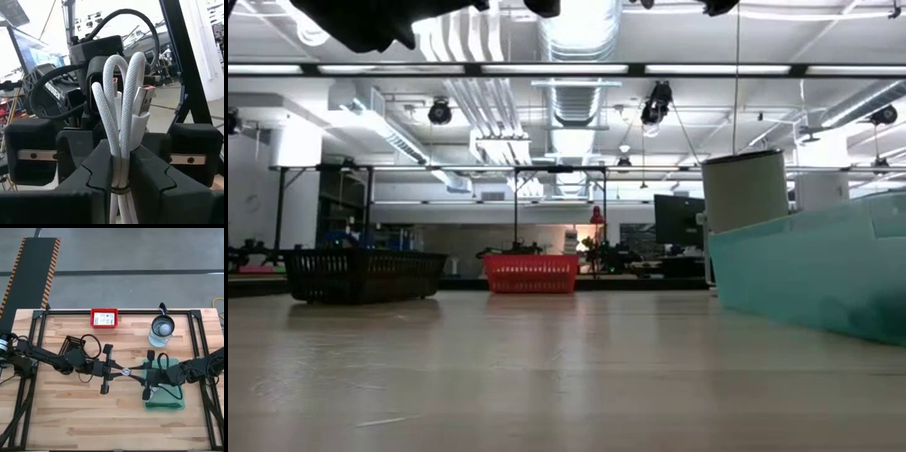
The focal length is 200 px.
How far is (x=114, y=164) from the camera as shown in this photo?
9.2cm

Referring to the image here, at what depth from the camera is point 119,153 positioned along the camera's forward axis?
3.62 inches

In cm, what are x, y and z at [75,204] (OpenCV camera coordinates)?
(-0.6, 1.6, 3.4)

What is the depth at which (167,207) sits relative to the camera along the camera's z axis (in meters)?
0.06

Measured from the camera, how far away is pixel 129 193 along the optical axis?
9.7 cm

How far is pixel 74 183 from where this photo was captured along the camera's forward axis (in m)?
0.06

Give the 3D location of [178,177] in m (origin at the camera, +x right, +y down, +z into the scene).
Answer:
(0.021, 0.021, 0.066)

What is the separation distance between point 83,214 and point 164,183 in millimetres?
36

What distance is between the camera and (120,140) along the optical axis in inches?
3.65

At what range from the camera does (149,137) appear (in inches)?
5.81

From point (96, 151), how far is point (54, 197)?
5.6 cm

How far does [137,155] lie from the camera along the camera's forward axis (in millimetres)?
87

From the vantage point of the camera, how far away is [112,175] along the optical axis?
8.9 cm

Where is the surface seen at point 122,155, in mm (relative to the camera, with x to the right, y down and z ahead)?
(5, 20, 92)
